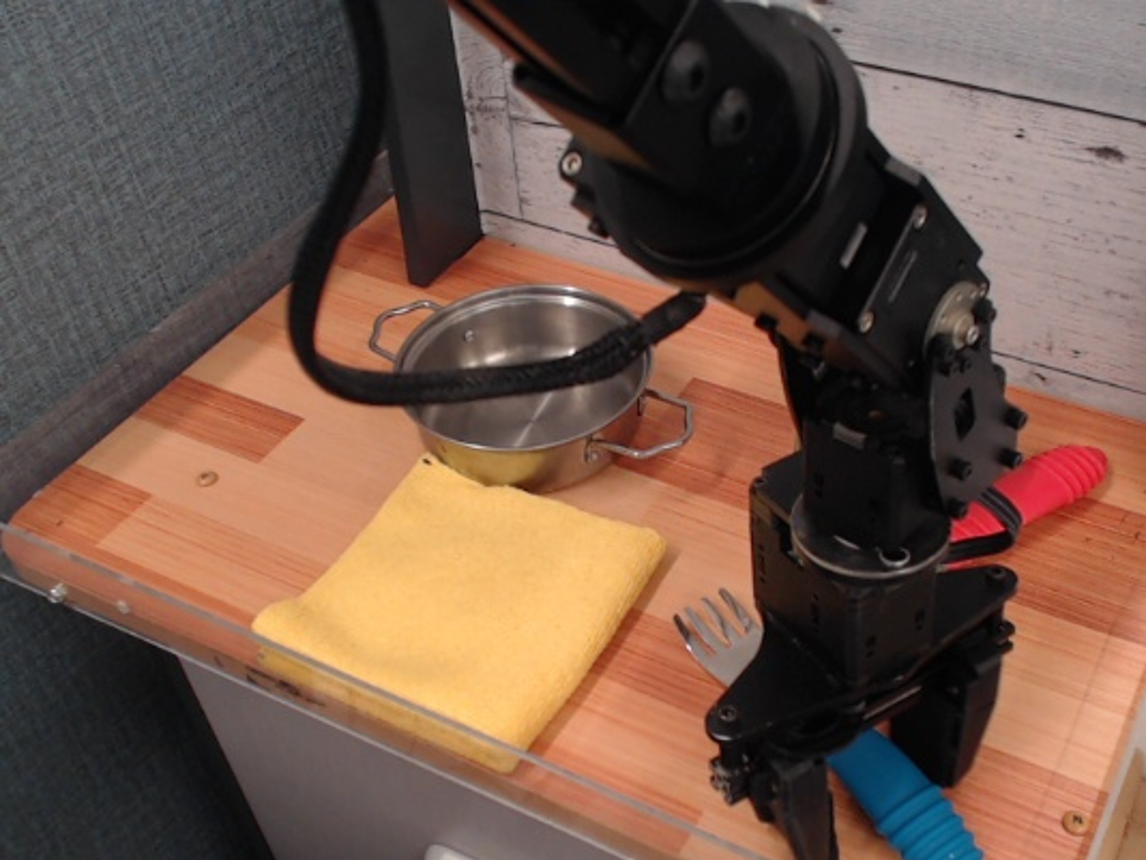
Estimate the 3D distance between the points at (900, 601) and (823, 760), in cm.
5.0
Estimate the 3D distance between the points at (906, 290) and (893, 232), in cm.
1.2
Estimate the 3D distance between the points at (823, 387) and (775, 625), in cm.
7.6
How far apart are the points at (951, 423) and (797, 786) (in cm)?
11.4
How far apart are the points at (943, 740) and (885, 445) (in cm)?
12.9
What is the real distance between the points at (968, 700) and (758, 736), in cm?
6.6
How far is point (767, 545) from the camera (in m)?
0.35
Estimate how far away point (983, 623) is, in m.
0.38
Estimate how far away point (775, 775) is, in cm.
34.6
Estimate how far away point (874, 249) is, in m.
0.25
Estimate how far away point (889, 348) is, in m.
0.26
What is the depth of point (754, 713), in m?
0.34
